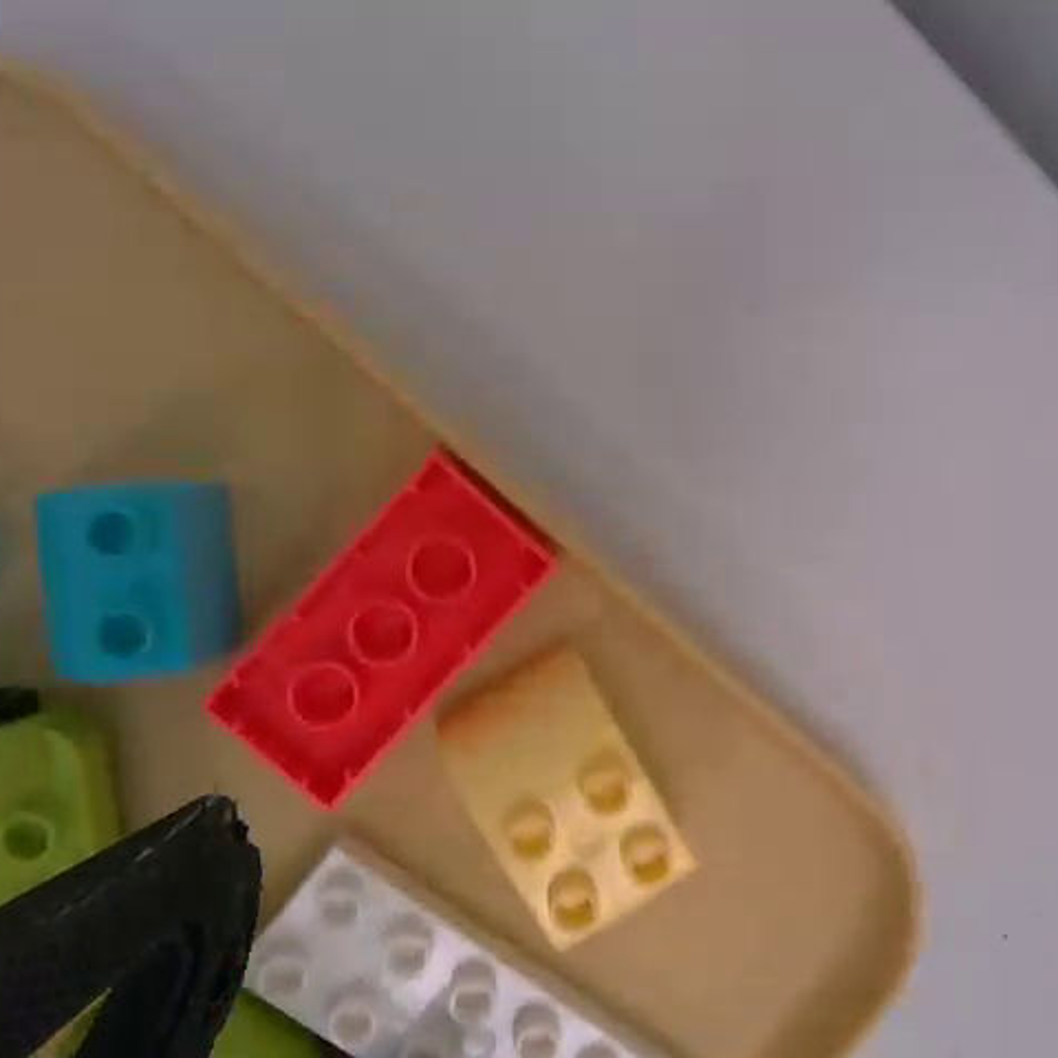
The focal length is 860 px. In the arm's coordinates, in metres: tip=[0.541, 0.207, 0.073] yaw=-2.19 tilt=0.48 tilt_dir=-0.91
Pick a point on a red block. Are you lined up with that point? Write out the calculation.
Red block: pixel (384, 629)
Where the gripper would land: (601, 711)
Gap right in the picture ≈ -0.042 m
Gap up in the picture ≈ 0.017 m
Picture right, in the arm's axes = (cos(yaw), sin(yaw)) = (cos(-2.19), sin(-2.19)) = (-0.580, -0.814)
Picture up, in the arm's axes = (-sin(yaw), cos(yaw)) = (0.814, -0.580)
Move = gap right × picture right + gap up × picture up = -0.042 × (-0.580, -0.814) + 0.017 × (0.814, -0.580) = (0.038, 0.024) m
New position = tip + move = (0.541, 0.207) + (0.038, 0.024) = (0.579, 0.231) m
Distance to move = √(0.038² + 0.024²) = 0.045 m
Lined up (within 0.02 m)? 0.045 ≥ 0.02, so no
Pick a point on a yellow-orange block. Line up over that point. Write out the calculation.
Yellow-orange block: pixel (567, 801)
Where the gripper would land: (601, 711)
Gap right in the picture ≈ -0.007 m
Gap up in the picture ≈ -0.018 m
Picture right, in the arm's axes = (cos(yaw), sin(yaw)) = (cos(-2.19), sin(-2.19)) = (-0.580, -0.814)
Picture up, in the arm's axes = (-sin(yaw), cos(yaw)) = (0.814, -0.580)
Move = gap right × picture right + gap up × picture up = -0.007 × (-0.580, -0.814) + (-0.018) × (0.814, -0.580) = (-0.011, 0.016) m
New position = tip + move = (0.541, 0.207) + (-0.011, 0.016) = (0.530, 0.223) m
Distance to move = √((-0.011)² + 0.016²) = 0.019 m
Lined up before the move (within 0.02 m)? 0.019 < 0.02, so yes
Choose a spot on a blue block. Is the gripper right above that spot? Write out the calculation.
Blue block: pixel (137, 578)
Where the gripper would land: (601, 711)
Gap right in the picture ≈ -0.080 m
Gap up in the picture ≈ 0.028 m
Picture right, in the arm's axes = (cos(yaw), sin(yaw)) = (cos(-2.19), sin(-2.19)) = (-0.580, -0.814)
Picture up, in the arm's axes = (-sin(yaw), cos(yaw)) = (0.814, -0.580)
Move = gap right × picture right + gap up × picture up = -0.080 × (-0.580, -0.814) + 0.028 × (0.814, -0.580) = (0.069, 0.049) m
New position = tip + move = (0.541, 0.207) + (0.069, 0.049) = (0.610, 0.256) m
Distance to move = √(0.069² + 0.049²) = 0.085 m
Lined up (within 0.02 m)? 0.085 ≥ 0.02, so no
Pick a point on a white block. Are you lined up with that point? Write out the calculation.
White block: pixel (428, 970)
Where the gripper would land: (601, 711)
Gap right in the picture ≈ -0.035 m
Gap up in the picture ≈ -0.053 m
Picture right, in the arm's axes = (cos(yaw), sin(yaw)) = (cos(-2.19), sin(-2.19)) = (-0.580, -0.814)
Picture up, in the arm's axes = (-sin(yaw), cos(yaw)) = (0.814, -0.580)
Move = gap right × picture right + gap up × picture up = -0.035 × (-0.580, -0.814) + (-0.053) × (0.814, -0.580) = (-0.023, 0.059) m
New position = tip + move = (0.541, 0.207) + (-0.023, 0.059) = (0.518, 0.266) m
Distance to move = √((-0.023)² + 0.059²) = 0.063 m
Lined up (within 0.02 m)? 0.063 ≥ 0.02, so no
